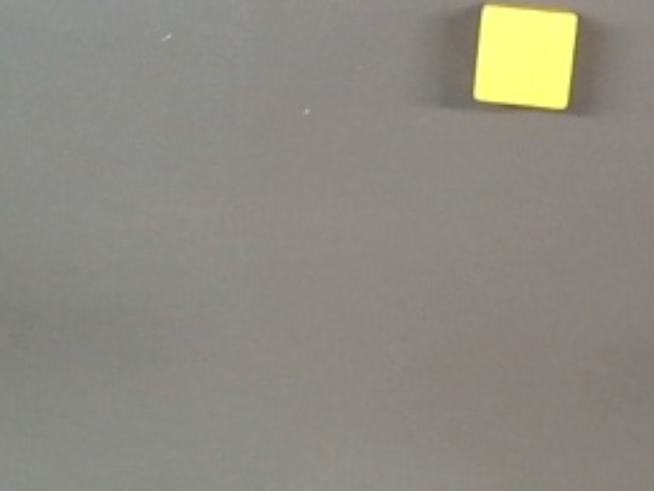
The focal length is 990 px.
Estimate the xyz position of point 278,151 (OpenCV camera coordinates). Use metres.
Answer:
(-0.027, -0.056, 0.585)

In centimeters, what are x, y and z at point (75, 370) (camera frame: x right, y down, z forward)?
(-15.5, 7.7, 65.0)

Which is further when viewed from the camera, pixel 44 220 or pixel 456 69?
pixel 44 220

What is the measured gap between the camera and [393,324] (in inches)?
23.70

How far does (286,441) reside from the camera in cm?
63.8

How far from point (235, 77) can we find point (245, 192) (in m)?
0.068

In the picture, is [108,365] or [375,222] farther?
[108,365]

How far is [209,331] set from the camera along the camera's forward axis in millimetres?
626

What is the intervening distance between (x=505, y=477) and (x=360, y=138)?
0.759 ft

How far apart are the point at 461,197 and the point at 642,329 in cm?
13.5

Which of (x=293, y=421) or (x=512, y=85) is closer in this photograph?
(x=512, y=85)

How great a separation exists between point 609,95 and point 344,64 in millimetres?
152

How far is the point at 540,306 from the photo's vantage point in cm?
58.2

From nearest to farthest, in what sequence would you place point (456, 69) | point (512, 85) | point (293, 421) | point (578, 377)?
1. point (512, 85)
2. point (456, 69)
3. point (578, 377)
4. point (293, 421)

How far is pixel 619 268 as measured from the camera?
56.7 centimetres

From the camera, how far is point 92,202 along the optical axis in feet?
2.018

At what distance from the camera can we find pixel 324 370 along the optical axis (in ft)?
2.031

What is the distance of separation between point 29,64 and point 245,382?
0.230 meters

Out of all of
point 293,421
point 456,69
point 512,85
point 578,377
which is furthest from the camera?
point 293,421

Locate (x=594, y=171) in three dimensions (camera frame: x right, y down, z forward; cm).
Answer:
(15.4, -4.2, 55.3)

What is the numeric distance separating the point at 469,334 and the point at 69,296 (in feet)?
0.810

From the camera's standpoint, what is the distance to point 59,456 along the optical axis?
669mm

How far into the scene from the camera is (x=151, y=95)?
1.934 feet
